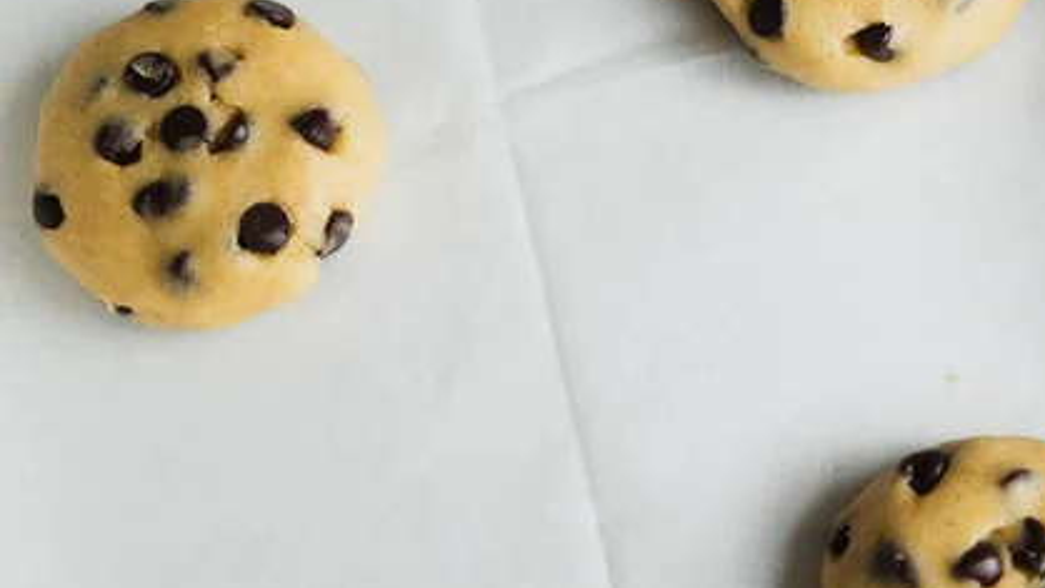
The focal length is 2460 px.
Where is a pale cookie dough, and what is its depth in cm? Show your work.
Position in the image: (203, 161)
Opposite edges: (51, 248), (358, 71)
Size in the image = √((358 − 51)² + (248 − 71)²) = 354 px
Actual size ≈ 5.7 cm
Depth = focal length × actual size / size in the image = 2460 × 5.7 / 354 = 39.6 cm
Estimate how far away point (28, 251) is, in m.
0.41
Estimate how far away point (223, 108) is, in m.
0.39
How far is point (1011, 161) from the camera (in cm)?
40.7
